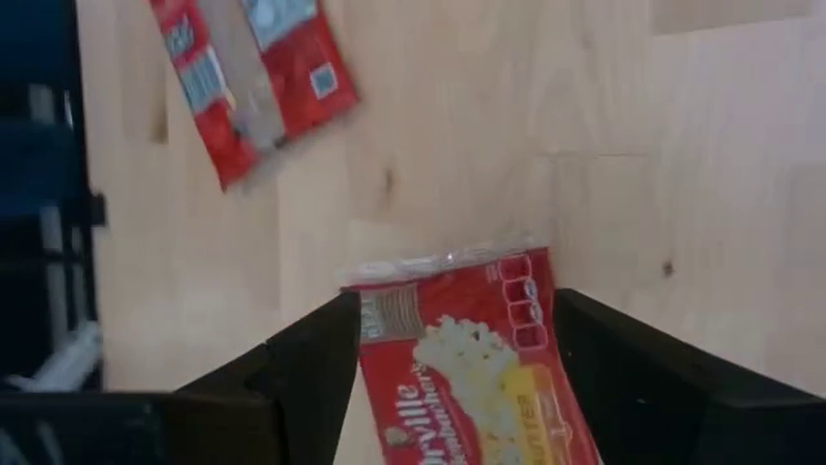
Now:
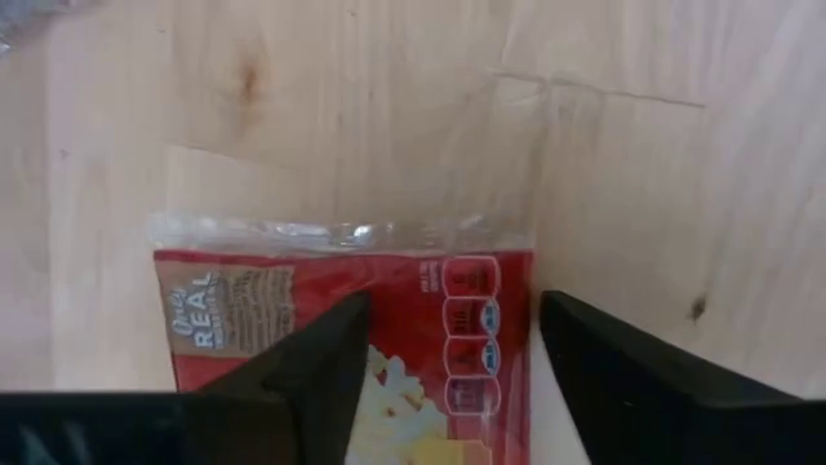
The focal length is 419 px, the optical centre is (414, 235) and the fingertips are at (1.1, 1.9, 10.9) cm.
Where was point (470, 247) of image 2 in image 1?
[511, 252]
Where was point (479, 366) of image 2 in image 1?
[530, 318]
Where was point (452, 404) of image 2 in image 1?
[519, 344]
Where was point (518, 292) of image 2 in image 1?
[544, 271]
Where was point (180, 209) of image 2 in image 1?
[353, 259]
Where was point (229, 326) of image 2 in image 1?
[384, 322]
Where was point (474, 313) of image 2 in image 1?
[521, 288]
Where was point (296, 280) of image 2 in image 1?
[418, 290]
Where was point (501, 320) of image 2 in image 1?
[537, 290]
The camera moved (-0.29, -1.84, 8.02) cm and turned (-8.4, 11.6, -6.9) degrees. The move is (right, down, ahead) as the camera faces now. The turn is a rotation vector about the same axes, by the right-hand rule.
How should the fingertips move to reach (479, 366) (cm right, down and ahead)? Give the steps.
In image 1: (530, 318)
Lens distortion: small
Corrected for the turn = (530, 318) rotated by (8.4, -11.6, 6.9) degrees = (435, 261)
Shift in y = 261 - 366 = -105 px
Pixels from centre = 261 - 235 = 26 px
Depth = (focal length * move down - pixels from centre * move ahead) / shift = (419 * (-1.84) - 26 * 8.02) / (-105) = (-770.96 - 208.52) / (-105) = -979.48 / (-105) = 9.3 cm
Right of the camera = (x - centre x) * depth / focal length = (479 - 414) * 9.3 / 419 = 1.4 cm
Down from the camera = (y - centre y) * depth / focal length = (366 - 235) * 9.3 / 419 = 2.9 cm
Offset = (right, down, depth) - fingertips = (1.4, 2.9, 9.3) - (1.1, 1.9, 10.9) = (0.3, 1.0, -1.6) cm
Between the fingers? yes
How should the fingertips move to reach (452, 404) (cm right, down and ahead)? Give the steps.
In image 1: (519, 344)
Lens distortion: small
Corrected for the turn = (519, 344) rotated by (8.4, -11.6, 6.9) degrees = (421, 285)
Shift in y = 285 - 404 = -119 px
Pixels from centre = 285 - 235 = 50 px
Depth = (focal length * move down - pixels from centre * move ahead) / shift = (419 * (-1.84) - 50 * 8.02) / (-119) = (-770.96 - 401) / (-119) = -1171.96 / (-119) = 9.8 cm
Right of the camera = (x - centre x) * depth / focal length = (452 - 414) * 9.8 / 419 = 0.9 cm
Down from the camera = (y - centre y) * depth / focal length = (404 - 235) * 9.8 / 419 = 4.0 cm
Offset = (right, down, depth) - fingertips = (0.9, 4.0, 9.8) - (1.1, 1.9, 10.9) = (-0.2, 2.1, -1.1) cm
Between the fingers? maybe
